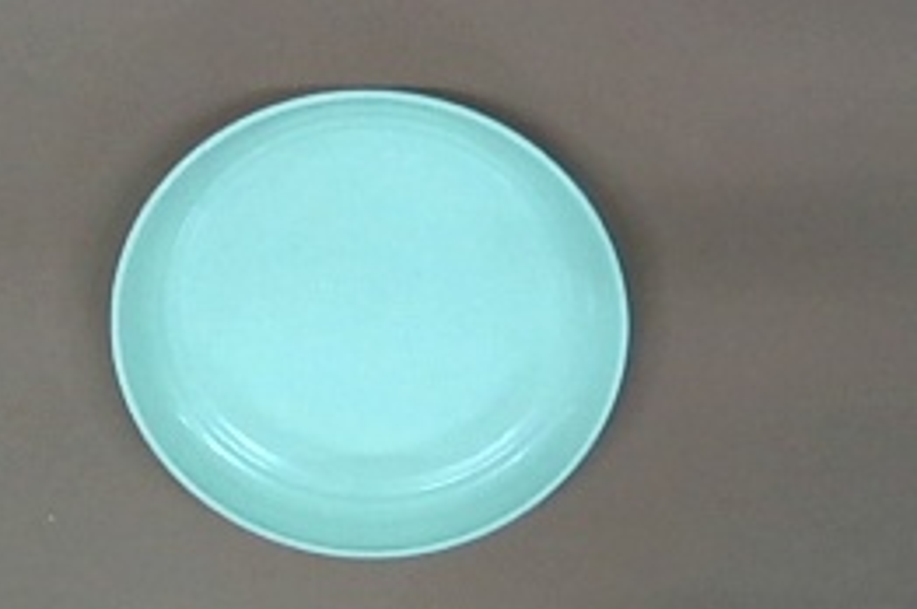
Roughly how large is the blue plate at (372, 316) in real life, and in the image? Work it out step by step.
Actual size ≈ 19.8 cm
Edge pixels: (113, 323), (628, 323)
Size in pixels = 628 - 113 = 515 px
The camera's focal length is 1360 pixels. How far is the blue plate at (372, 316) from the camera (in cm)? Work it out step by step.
Depth = focal length * actual size / size in pixels = 1360 * 19.8 / 515 = 52.3 cm
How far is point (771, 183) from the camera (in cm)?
53.1
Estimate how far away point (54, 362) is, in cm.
54.8
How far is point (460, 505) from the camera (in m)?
0.56
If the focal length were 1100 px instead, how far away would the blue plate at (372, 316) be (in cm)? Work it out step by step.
Depth = focal length * actual size / size in pixels = 1100 * 19.8 / 515 = 42.3 cm
